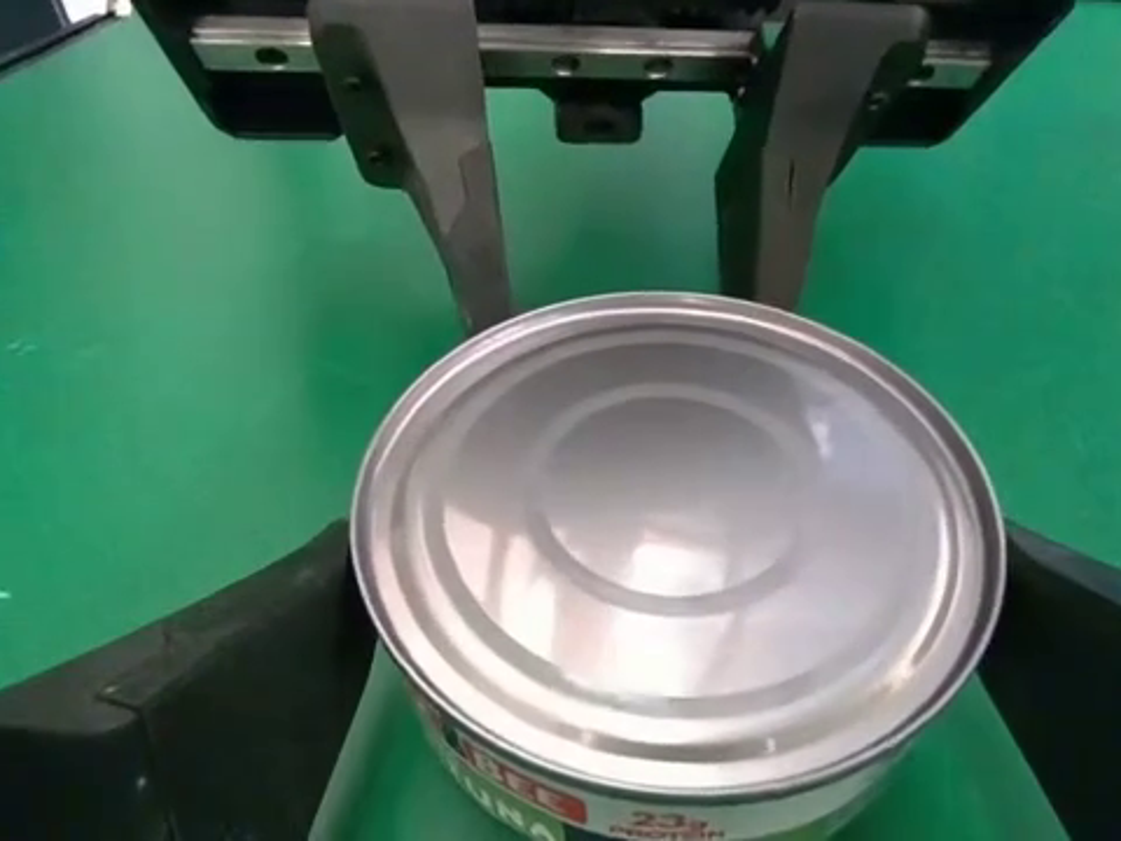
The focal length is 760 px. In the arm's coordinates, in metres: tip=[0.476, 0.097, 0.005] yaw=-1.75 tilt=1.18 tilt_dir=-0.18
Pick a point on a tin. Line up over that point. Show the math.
Tin: at (678, 526)
Where the gripper would land: (669, 551)
Gap right in the image ≈ -0.001 m
Gap up in the image ≈ -0.008 m, ignoring height (the point only appears above the landing spot because of the viewpoint)
Image right, in the arm's axes = (cos(yaw), sin(yaw)) = (cos(-1.75), sin(-1.75)) = (-0.178, -0.984)
Image up, in the arm's axes = (-sin(yaw), cos(yaw)) = (0.984, -0.178)
Move = gap right × image right + gap up × image up = -0.001 × (-0.178, -0.984) + (-0.008) × (0.984, -0.178) = (-0.008, 0.002) m
New position = tip + move = (0.476, 0.097) + (-0.008, 0.002) = (0.468, 0.099) m
Length of the move = √((-0.008)² + 0.002²) = 0.008 m
Lined up already (within 0.02 m)? 0.008 < 0.02, so yes
